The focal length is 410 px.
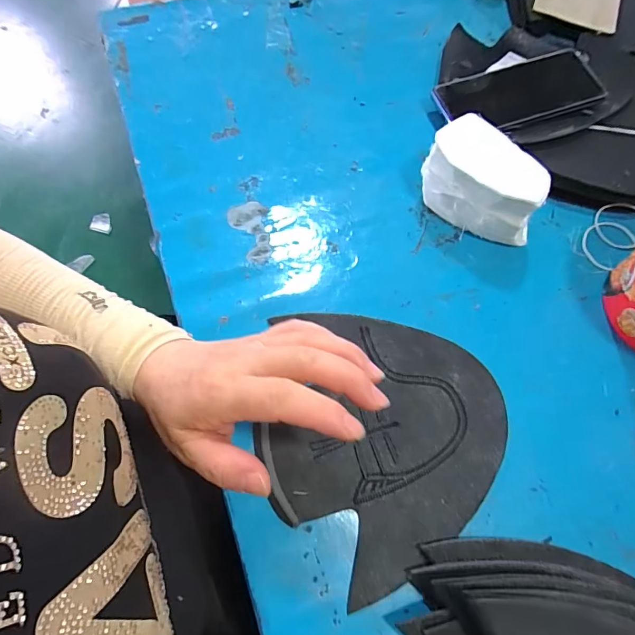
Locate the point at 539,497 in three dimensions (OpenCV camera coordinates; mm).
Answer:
(164, 134, 295)

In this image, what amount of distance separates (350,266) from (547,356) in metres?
0.181

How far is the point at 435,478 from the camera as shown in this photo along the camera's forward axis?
0.964ft

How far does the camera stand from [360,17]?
0.489m

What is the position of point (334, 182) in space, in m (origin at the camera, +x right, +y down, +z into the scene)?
(0.016, -0.128, 0.399)

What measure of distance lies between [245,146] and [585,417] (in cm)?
38.7

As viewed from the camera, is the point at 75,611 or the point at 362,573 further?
the point at 362,573

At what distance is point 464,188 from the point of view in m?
0.346

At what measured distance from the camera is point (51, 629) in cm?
13.9

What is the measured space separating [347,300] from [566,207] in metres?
0.236

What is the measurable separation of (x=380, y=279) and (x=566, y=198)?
7.97 inches

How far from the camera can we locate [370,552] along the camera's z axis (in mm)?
273

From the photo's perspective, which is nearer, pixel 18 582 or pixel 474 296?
pixel 18 582

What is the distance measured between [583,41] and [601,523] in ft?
1.572

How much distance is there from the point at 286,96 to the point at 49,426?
0.398 m

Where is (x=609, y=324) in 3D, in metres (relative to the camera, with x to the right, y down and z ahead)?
(0.252, 0.007, 0.355)

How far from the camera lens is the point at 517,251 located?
1.238 ft

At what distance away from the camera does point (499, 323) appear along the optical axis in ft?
1.137

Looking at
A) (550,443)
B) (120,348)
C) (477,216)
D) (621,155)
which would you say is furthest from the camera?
(621,155)

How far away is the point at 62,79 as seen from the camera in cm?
145.8

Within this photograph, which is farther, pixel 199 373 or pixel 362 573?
pixel 362 573

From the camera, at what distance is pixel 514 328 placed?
0.346 metres

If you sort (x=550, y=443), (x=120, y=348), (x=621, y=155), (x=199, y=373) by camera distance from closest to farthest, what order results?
(x=199, y=373), (x=120, y=348), (x=550, y=443), (x=621, y=155)
